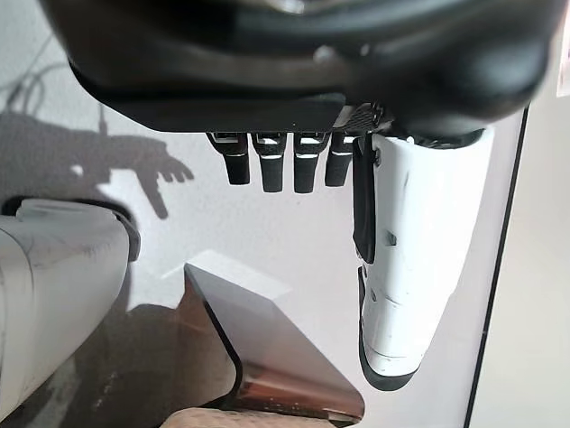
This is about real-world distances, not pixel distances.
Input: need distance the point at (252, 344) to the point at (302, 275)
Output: About 0.456 meters apart.
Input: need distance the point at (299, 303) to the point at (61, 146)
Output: About 0.683 meters apart.
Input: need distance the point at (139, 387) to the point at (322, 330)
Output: About 0.523 meters apart.
